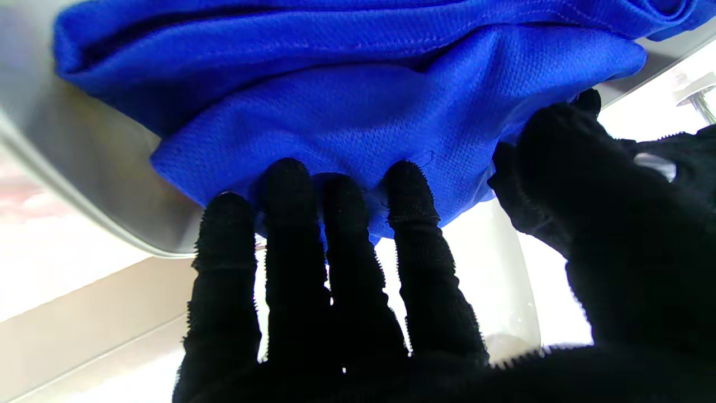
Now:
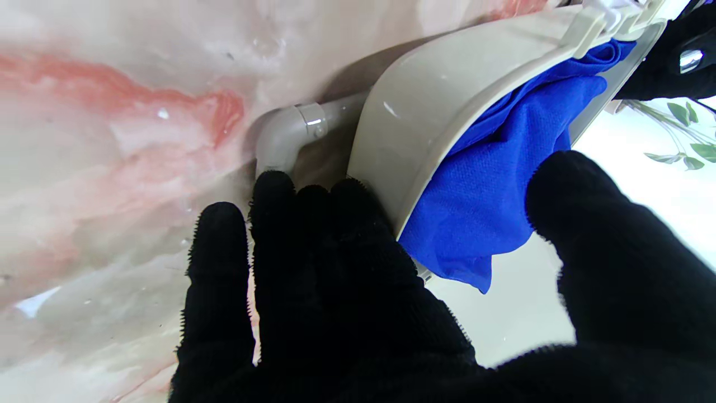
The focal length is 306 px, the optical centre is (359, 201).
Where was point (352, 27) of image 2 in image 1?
out of view
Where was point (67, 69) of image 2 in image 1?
out of view
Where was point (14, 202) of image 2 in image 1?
out of view
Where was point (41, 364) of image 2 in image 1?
out of view
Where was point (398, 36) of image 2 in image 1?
out of view
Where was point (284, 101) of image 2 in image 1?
out of view
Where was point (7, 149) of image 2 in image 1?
out of view
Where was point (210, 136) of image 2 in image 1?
out of view
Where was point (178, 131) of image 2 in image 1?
out of view
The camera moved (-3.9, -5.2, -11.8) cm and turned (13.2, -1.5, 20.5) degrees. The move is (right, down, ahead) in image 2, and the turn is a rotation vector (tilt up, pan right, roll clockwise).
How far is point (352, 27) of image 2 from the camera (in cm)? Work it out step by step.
Same point in image 1: out of view, so can't triangulate
Depth ≈ 13.3 cm
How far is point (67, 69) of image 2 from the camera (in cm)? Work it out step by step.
Same point in image 1: out of view, so can't triangulate
Depth ≈ 8.1 cm
